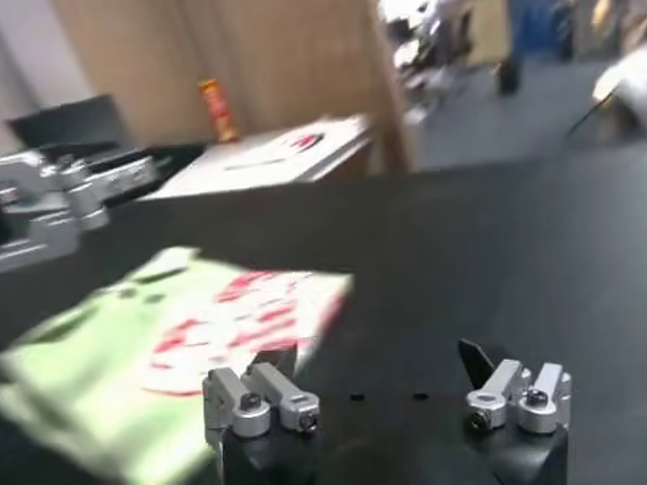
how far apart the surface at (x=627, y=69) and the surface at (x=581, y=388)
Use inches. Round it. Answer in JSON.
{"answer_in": 123}
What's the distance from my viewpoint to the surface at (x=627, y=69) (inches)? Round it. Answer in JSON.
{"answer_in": 100}
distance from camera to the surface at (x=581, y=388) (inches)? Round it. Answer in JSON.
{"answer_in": 9}
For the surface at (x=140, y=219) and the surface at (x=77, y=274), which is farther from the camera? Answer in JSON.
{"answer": "surface at (x=140, y=219)"}
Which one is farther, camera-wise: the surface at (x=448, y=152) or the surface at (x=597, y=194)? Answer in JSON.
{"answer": "surface at (x=448, y=152)"}
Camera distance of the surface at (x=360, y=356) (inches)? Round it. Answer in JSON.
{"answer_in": 13}
